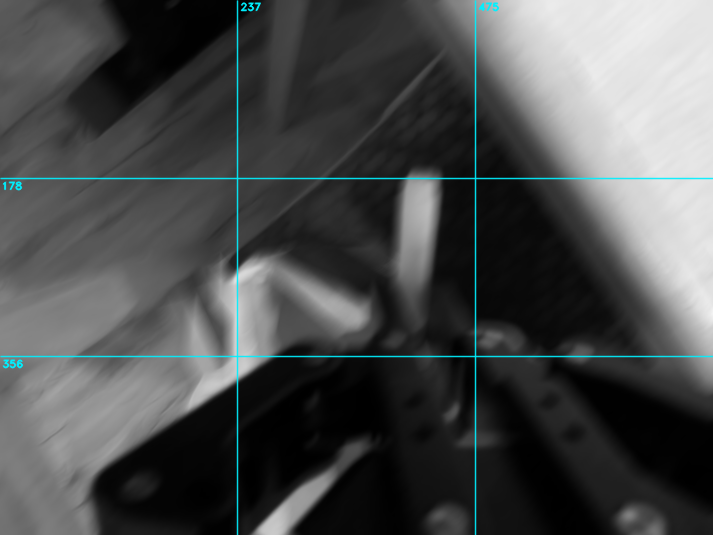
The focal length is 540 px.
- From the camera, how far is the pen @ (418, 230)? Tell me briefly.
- Roughly 16.0 centimetres from the viewpoint.
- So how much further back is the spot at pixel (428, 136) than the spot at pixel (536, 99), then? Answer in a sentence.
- The gap is 28.5 centimetres.
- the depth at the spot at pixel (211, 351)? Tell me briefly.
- Depth: 45.2 centimetres.
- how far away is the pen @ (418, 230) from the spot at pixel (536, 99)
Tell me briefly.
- Looks like 16.4 centimetres.
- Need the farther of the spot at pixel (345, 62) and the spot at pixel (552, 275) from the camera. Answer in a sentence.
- The spot at pixel (345, 62), it's more distant.
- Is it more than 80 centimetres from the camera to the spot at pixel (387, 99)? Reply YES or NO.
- YES
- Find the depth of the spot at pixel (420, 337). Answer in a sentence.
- I'd estimate 16.7 centimetres.
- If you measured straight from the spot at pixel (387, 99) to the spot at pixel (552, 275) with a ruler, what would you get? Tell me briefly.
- Close to 60.4 centimetres.
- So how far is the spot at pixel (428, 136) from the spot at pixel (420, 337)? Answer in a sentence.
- I'd say 43.7 centimetres.
